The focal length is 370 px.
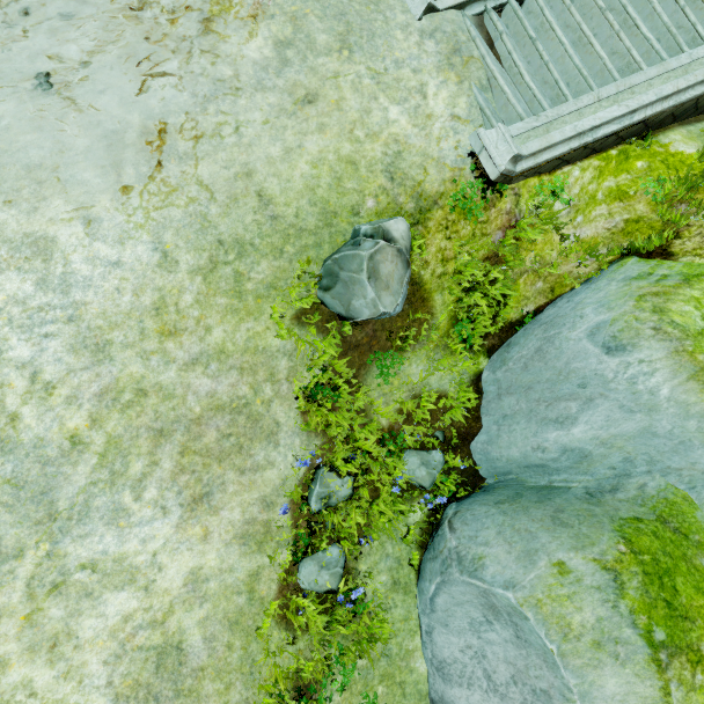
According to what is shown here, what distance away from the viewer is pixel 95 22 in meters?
4.51

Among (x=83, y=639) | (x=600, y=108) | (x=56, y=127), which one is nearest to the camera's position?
(x=83, y=639)

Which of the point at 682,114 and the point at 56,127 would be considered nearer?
the point at 56,127

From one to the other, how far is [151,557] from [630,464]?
18.7 ft

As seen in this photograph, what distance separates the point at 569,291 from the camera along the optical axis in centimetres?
586

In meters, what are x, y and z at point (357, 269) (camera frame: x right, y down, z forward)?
(0.06, -0.91, 4.08)

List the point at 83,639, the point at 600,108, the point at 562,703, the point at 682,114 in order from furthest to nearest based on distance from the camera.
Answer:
the point at 682,114
the point at 600,108
the point at 83,639
the point at 562,703

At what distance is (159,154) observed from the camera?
4358mm

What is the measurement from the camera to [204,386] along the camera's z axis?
14.8 feet

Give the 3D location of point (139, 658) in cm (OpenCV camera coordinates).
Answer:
(-231, 333, 402)

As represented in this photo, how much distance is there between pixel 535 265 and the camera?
19.1 feet

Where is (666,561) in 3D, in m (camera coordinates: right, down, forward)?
(3.07, 2.04, 3.58)

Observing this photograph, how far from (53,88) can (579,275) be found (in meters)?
7.33

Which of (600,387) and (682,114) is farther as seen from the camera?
(682,114)

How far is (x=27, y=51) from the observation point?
4.32 metres

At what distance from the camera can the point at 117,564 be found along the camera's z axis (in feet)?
13.7

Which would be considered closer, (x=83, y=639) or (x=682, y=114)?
(x=83, y=639)

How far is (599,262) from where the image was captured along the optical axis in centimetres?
566

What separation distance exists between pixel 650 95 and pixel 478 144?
8.57ft

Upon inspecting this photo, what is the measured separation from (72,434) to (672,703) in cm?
638

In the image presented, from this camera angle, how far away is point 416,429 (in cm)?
546

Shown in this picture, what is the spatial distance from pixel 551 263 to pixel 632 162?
2.03m

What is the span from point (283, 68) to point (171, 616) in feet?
22.1
